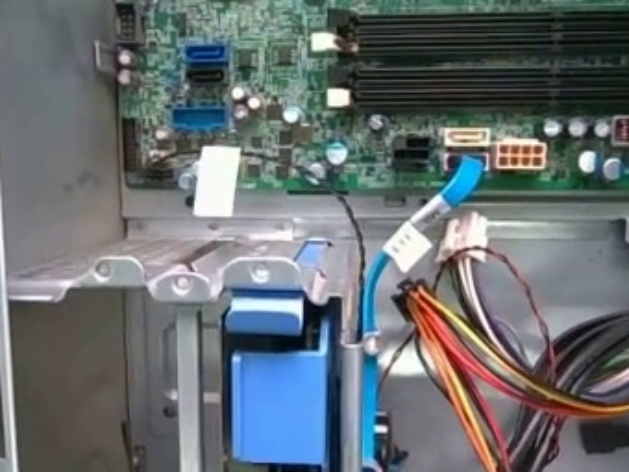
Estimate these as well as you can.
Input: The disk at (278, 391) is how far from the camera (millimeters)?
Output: 166 millimeters
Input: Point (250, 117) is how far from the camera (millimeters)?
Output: 299 millimeters
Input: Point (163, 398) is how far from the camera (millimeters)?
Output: 330 millimeters
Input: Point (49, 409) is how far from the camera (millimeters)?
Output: 237 millimeters
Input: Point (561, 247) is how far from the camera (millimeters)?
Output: 311 millimeters
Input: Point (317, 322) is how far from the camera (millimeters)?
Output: 173 millimeters
